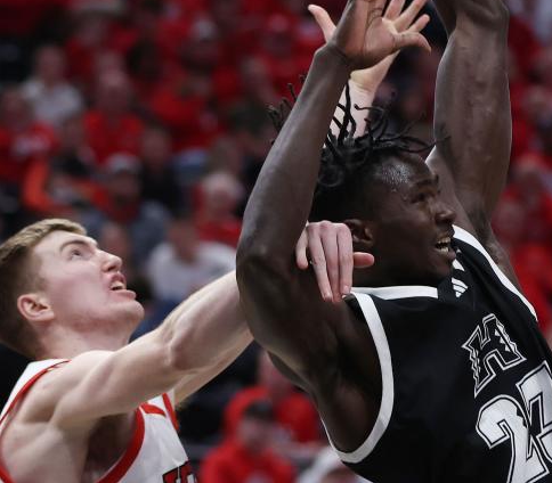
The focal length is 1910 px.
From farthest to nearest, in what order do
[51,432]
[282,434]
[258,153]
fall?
1. [258,153]
2. [282,434]
3. [51,432]

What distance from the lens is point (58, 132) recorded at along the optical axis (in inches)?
497

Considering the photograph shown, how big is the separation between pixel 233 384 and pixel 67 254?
261 inches

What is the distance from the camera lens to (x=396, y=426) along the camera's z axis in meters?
3.93

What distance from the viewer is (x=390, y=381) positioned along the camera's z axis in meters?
3.94

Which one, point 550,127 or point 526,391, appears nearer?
point 526,391

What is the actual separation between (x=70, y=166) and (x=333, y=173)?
329 inches

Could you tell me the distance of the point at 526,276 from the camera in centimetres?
1279

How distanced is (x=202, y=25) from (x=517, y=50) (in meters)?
3.43

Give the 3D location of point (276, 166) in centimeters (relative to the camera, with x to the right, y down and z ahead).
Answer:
(0, -15, 387)

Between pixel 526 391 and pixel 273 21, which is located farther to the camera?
pixel 273 21

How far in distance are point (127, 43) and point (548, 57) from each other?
357 centimetres

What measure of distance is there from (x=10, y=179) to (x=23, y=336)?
7.63 meters

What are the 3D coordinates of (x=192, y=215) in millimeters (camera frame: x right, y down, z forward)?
(-540, -165, 12297)

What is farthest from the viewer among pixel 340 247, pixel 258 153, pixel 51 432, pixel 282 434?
pixel 258 153

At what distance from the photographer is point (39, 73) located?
1323 centimetres

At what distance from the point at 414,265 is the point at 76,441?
96 centimetres

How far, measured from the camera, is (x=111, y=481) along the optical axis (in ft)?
14.9

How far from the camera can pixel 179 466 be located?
4.67 meters

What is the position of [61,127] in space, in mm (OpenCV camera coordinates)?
(-1416, -755, 12549)

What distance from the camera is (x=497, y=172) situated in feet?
15.0

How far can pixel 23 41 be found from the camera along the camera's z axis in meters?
14.4

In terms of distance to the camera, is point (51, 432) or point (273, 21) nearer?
point (51, 432)
